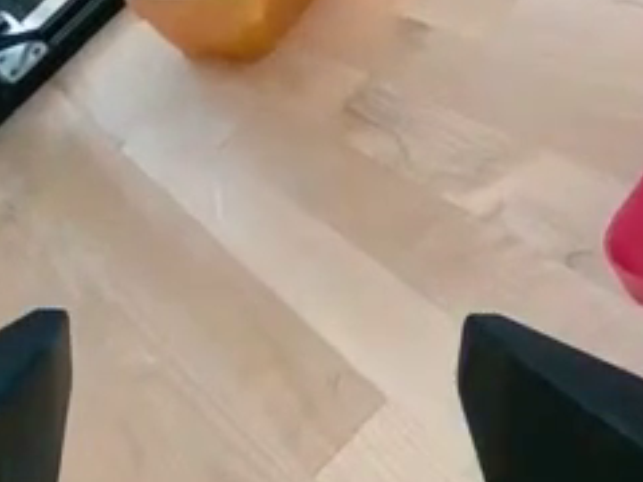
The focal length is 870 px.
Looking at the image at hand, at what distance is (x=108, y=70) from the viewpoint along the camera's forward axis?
2.480 feet

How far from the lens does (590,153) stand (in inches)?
16.58

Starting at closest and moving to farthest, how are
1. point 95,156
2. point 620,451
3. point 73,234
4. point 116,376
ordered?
point 620,451, point 116,376, point 73,234, point 95,156

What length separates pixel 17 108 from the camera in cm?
81.0

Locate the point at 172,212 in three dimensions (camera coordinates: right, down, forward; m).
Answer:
(-0.099, -0.019, 0.565)

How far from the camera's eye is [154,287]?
52.4 cm

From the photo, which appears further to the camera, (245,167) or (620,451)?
(245,167)

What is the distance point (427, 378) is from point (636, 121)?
15.4cm

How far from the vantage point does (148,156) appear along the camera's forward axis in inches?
24.62

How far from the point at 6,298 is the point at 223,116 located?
20.5cm

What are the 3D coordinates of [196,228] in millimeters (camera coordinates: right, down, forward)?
(-79, -8, 538)

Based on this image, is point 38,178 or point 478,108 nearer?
point 478,108

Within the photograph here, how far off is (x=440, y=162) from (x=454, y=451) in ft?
0.538

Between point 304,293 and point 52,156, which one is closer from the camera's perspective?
point 304,293

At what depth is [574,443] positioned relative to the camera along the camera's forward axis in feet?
0.281

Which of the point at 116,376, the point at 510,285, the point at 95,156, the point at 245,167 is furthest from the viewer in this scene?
the point at 95,156

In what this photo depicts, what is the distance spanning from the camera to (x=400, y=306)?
16.56 inches

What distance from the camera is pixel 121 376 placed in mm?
489

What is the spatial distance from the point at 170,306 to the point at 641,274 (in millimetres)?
282

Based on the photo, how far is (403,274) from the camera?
1.415 feet

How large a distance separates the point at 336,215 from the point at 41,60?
455 millimetres

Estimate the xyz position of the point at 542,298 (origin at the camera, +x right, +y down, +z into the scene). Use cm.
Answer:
(9.1, 2.4, 38.6)

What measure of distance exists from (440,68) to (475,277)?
15.6 cm
